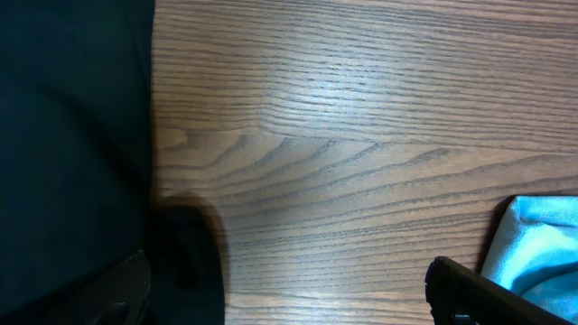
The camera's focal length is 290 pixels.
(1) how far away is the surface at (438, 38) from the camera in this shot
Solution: approximately 19.8 centimetres
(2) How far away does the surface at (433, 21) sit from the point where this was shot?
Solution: approximately 19.6 centimetres
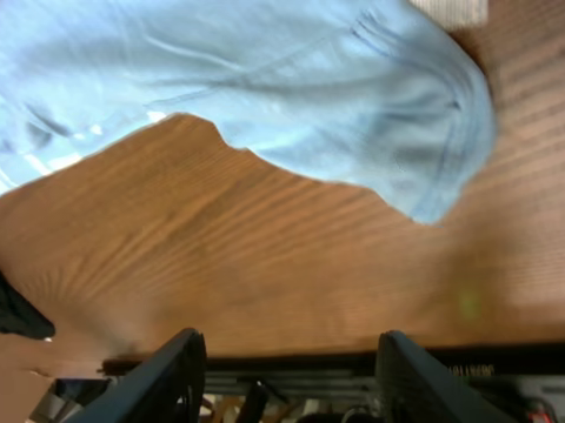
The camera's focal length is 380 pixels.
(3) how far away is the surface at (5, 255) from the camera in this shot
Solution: approximately 52.1 centimetres
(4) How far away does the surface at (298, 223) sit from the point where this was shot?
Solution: approximately 27.2 centimetres
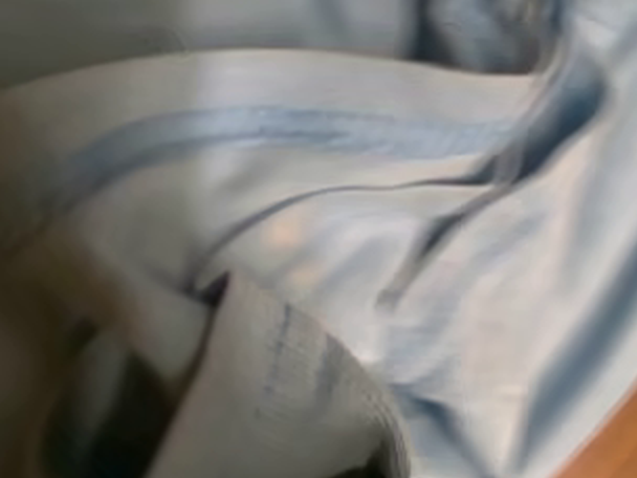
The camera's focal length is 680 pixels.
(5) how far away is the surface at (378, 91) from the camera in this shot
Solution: approximately 13.5 centimetres
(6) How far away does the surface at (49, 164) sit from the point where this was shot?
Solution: approximately 12.3 centimetres
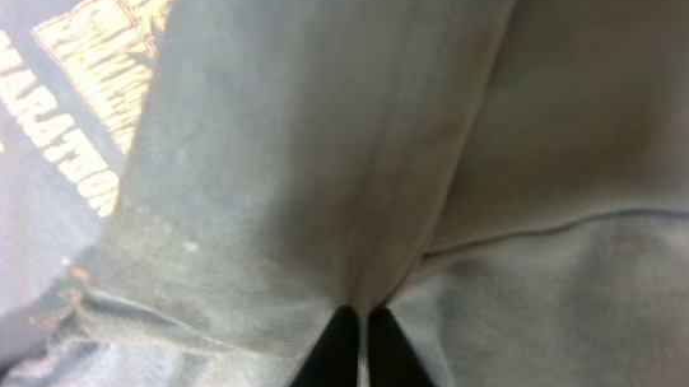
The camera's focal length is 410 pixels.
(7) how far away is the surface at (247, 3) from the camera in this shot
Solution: approximately 7.9 centimetres
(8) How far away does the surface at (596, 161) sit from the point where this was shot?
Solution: approximately 7.6 centimetres
